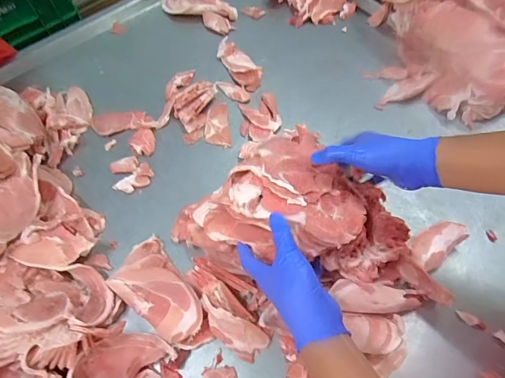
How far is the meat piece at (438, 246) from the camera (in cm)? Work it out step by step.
Edge pixels: (422, 267), (464, 225)
Actual size ≈ 9.6 cm
Size in the image = √((464 − 422)² + (267 − 225)²) = 59 px
Focal length ≈ 370 px
Depth = focal length × actual size / size in the image = 370 × 9.6 / 59 = 60.2 cm
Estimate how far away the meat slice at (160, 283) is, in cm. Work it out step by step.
Edge pixels: (126, 256), (200, 329)
Actual size ≈ 15.7 cm
Size in the image = √((200 − 126)² + (329 − 256)²) = 104 px
Depth = focal length × actual size / size in the image = 370 × 15.7 / 104 = 55.9 cm
